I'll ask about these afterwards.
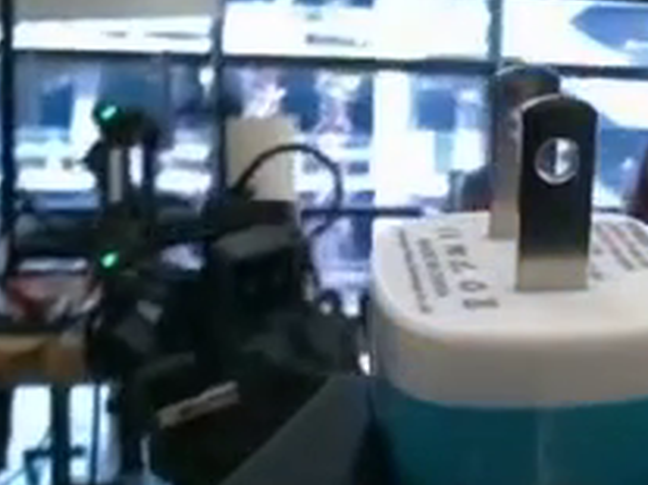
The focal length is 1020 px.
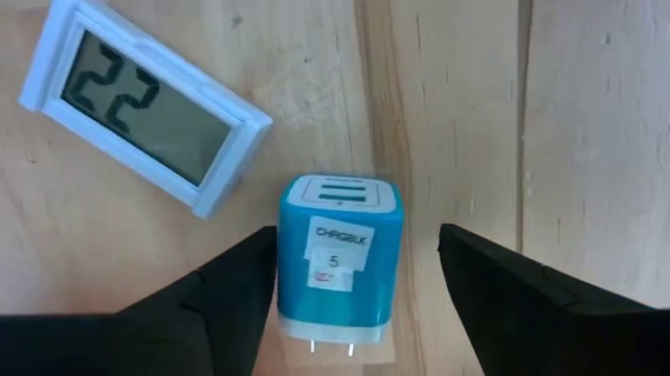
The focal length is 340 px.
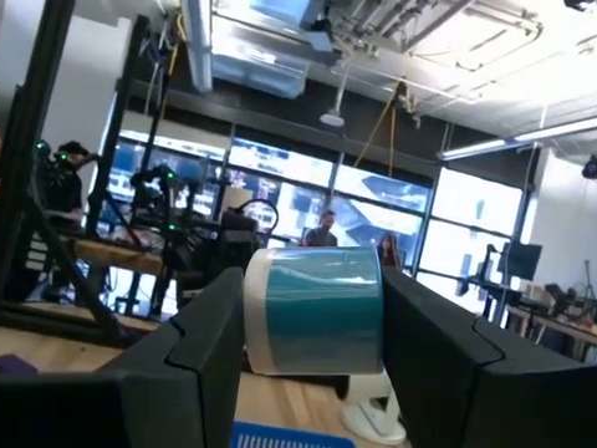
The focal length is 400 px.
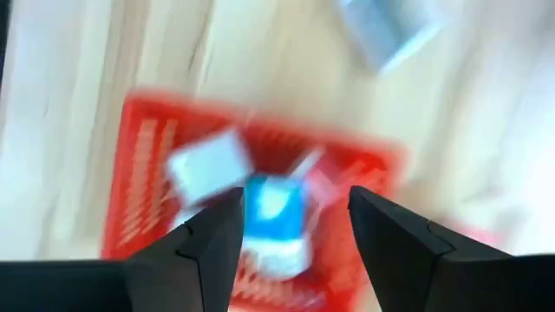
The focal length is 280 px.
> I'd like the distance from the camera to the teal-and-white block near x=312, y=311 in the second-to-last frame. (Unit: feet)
0.3 feet.
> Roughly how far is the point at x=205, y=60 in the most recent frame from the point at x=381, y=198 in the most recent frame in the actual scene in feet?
0.5 feet.
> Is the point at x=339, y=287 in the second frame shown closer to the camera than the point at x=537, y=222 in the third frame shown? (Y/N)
Y.
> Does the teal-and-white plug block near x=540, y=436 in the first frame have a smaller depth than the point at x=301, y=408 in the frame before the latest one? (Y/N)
Y.
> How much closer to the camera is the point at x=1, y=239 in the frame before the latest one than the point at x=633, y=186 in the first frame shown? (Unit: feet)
11.5 feet.
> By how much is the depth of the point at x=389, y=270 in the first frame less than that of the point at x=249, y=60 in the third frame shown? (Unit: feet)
12.8 feet.
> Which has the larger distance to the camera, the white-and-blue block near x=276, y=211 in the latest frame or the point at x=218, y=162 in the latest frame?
The point at x=218, y=162 in the latest frame.
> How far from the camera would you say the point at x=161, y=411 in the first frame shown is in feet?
1.9 feet.
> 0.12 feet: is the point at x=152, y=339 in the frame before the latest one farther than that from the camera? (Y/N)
Y.
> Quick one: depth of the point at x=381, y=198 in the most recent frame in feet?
0.3 feet.
